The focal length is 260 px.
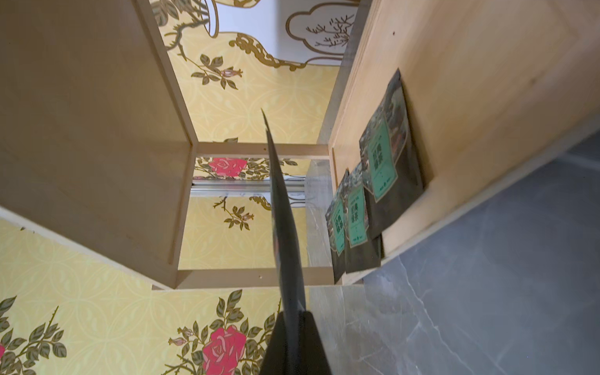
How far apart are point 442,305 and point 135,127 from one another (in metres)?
0.245

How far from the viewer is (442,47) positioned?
0.140 metres

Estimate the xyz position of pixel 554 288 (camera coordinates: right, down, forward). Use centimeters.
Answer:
(9.7, 3.6, 10.7)

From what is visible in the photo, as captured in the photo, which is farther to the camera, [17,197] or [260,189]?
[260,189]

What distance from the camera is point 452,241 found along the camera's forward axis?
6.41 inches

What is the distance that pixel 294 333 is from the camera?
8.1 centimetres

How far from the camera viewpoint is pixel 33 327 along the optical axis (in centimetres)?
66.9

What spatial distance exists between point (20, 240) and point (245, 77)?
0.818m

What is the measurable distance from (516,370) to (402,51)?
0.175 metres

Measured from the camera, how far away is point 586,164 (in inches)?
3.76

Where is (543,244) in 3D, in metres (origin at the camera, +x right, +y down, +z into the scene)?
(0.097, 0.021, 0.111)

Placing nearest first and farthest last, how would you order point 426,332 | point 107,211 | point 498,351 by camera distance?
1. point 498,351
2. point 107,211
3. point 426,332

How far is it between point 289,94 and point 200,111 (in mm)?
195

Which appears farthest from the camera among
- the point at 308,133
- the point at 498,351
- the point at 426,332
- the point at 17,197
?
the point at 308,133

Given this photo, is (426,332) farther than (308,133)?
No

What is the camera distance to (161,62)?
23.4 cm

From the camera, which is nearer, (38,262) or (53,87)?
(53,87)

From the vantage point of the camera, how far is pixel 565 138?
8.1cm

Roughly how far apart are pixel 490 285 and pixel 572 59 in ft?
0.328

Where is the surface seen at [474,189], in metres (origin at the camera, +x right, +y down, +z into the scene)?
(0.072, 0.000, 0.113)

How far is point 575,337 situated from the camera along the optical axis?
3.95 inches

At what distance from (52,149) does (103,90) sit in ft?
0.178

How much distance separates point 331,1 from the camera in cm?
35.4
